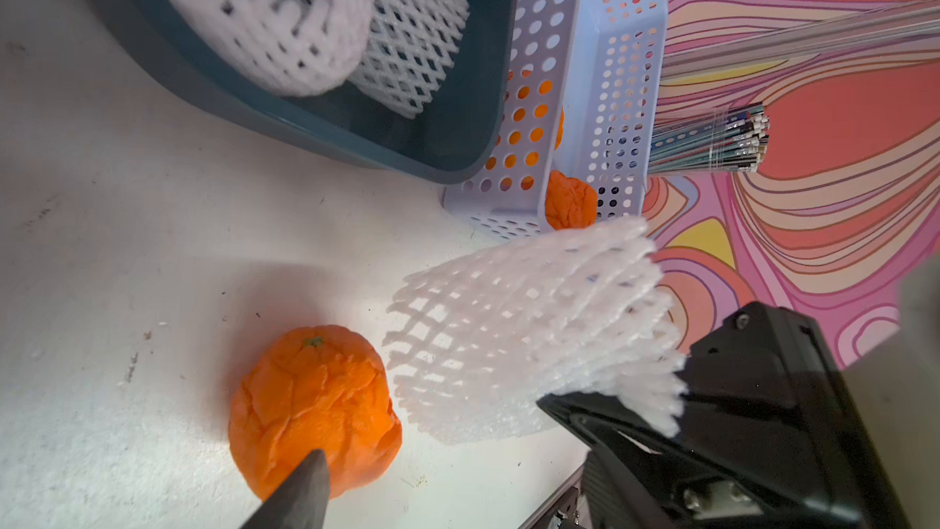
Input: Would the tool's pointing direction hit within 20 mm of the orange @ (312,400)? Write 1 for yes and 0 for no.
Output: 0
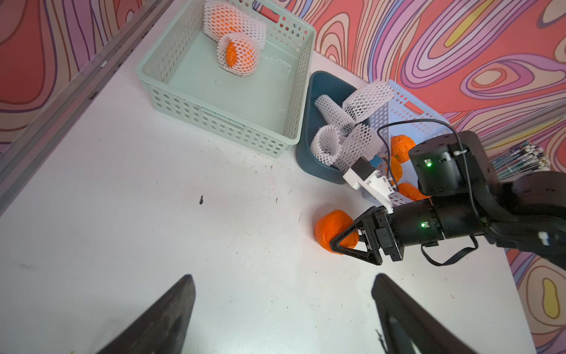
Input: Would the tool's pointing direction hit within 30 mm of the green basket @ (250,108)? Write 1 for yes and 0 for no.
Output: 0
